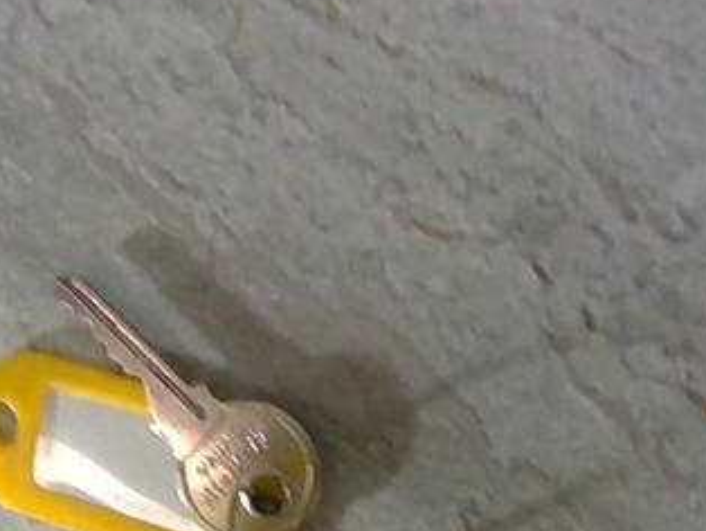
> What's the as-the-crow-flies distance from the yellow tag located at x=57, y=446 to the surface at x=549, y=64? In centimetres, please.
7.6 cm
> Not the pixel distance, the real one: how far is the table located at x=630, y=156 from the surface at x=163, y=165? In centimetres, please.
5.3 cm
> depth of the table located at x=630, y=156
In centimetres, please.
9.6 cm
> Compute the depth of the yellow tag located at x=57, y=446 in camera coordinates. In centimetres, please.
11.2 cm
> Is the surface at x=590, y=322 less than 20 cm away from where the picture was taken? Reply YES or NO.
YES
